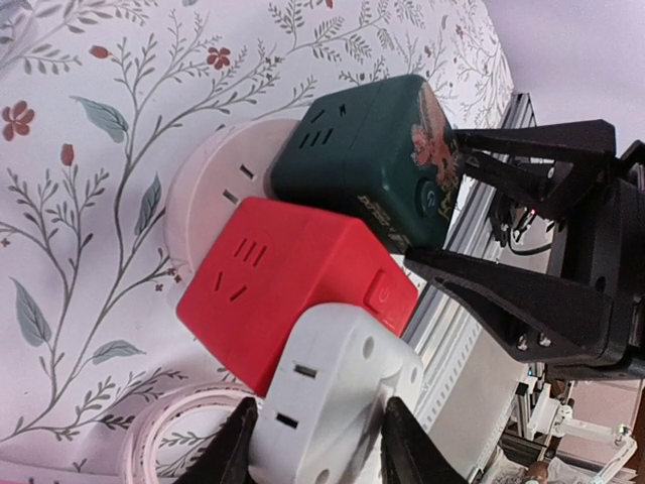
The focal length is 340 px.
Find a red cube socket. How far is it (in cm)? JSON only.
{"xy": [288, 277], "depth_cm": 10.0}
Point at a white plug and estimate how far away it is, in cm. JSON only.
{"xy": [338, 389], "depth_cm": 7.4}
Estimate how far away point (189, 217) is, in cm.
12.7
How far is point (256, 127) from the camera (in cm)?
14.0
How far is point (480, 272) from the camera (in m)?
0.110
